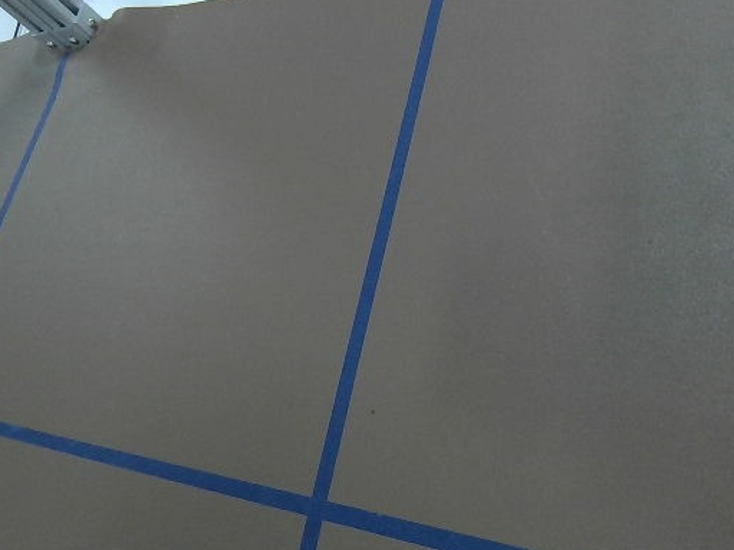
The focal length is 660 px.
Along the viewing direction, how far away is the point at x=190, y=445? 41.9 centimetres.
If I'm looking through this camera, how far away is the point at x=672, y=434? 30.7 centimetres.
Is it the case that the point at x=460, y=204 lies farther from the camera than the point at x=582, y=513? Yes.
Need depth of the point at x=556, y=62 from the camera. 41.1 centimetres.
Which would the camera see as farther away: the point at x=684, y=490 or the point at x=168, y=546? The point at x=168, y=546.
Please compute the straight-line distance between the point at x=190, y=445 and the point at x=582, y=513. 23.8 centimetres.
